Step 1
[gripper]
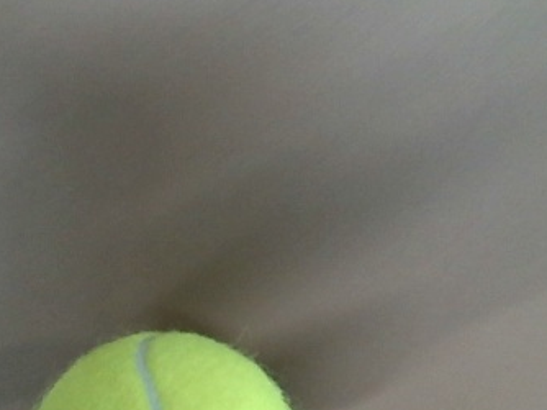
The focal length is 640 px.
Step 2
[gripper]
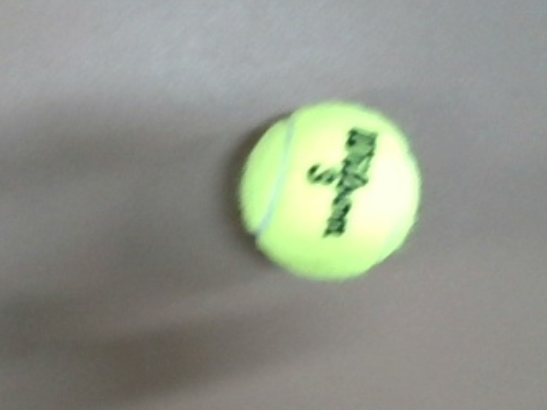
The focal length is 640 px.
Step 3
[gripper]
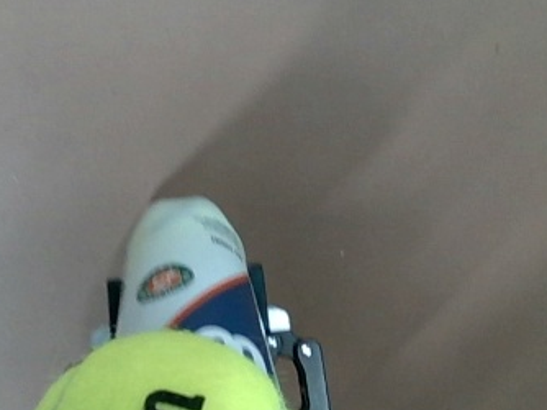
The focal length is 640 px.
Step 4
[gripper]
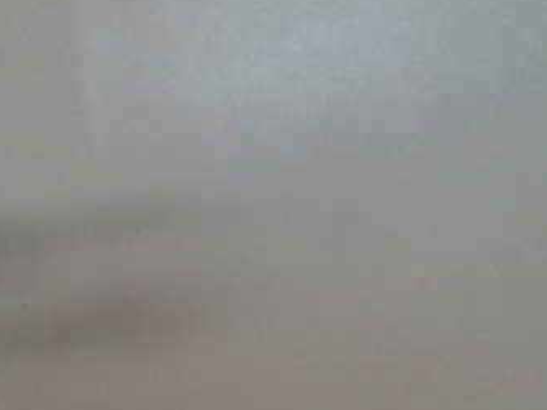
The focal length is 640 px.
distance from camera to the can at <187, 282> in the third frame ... 0.294 m.
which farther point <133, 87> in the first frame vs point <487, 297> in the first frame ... Point <487, 297> in the first frame.
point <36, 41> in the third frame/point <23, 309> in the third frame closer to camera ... Point <36, 41> in the third frame.
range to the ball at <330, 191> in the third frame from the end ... 0.232 m.
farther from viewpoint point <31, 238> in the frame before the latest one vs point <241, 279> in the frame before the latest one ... Point <31, 238> in the frame before the latest one.
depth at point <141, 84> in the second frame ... 0.271 m.
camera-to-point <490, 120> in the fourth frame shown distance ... 0.640 m.
